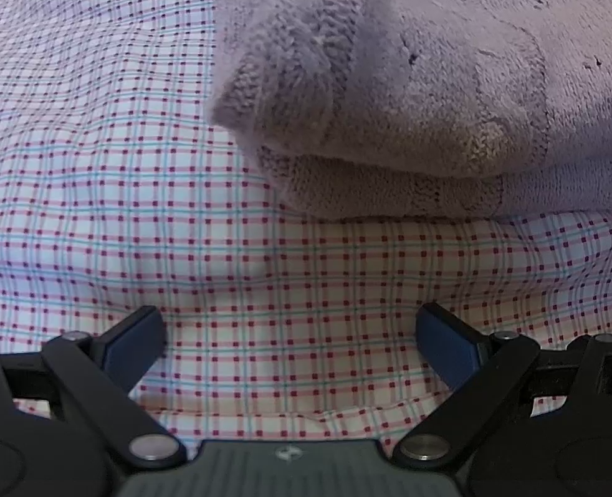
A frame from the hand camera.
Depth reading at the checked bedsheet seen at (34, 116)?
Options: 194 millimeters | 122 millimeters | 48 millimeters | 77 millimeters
194 millimeters
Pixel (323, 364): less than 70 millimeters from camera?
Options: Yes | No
No
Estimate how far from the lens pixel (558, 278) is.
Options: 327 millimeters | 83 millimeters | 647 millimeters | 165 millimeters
165 millimeters
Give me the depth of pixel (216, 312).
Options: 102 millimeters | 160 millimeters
160 millimeters
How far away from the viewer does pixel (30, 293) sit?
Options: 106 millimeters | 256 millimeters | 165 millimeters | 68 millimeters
165 millimeters
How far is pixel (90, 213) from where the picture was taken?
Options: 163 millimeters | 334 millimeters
163 millimeters
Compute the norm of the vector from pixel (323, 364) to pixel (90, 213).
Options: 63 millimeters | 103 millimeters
103 millimeters
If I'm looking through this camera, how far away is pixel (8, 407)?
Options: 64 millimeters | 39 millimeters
64 millimeters
